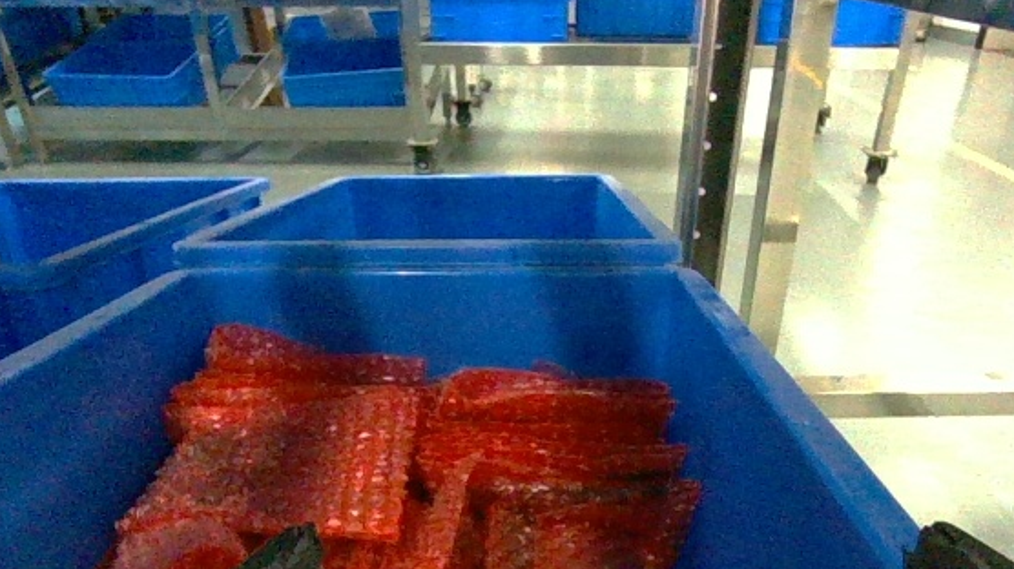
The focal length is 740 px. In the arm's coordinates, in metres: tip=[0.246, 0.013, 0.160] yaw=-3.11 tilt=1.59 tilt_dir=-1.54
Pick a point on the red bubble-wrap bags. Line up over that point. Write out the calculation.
Red bubble-wrap bags: at (495, 529)
Spot straight below the gripper: below the image
Offset right in the image ≈ -0.036 m
Offset up in the image ≈ 0.211 m
Image right, in the arm's axes = (cos(yaw), sin(yaw)) = (cos(-3.11), sin(-3.11)) = (-1.000, -0.032)
Image up, in the arm's axes = (-sin(yaw), cos(yaw)) = (0.032, -1.000)
Move = offset right × image right + offset up × image up = -0.036 × (-1.000, -0.032) + 0.211 × (0.032, -1.000) = (0.043, -0.210) m
New position = tip + move = (0.246, 0.013) + (0.043, -0.210) = (0.289, -0.197) m
Distance to move = √(0.043² + (-0.210)²) = 0.214 m
Lined up already (within 0.02 m)? 0.214 ≥ 0.02, so no
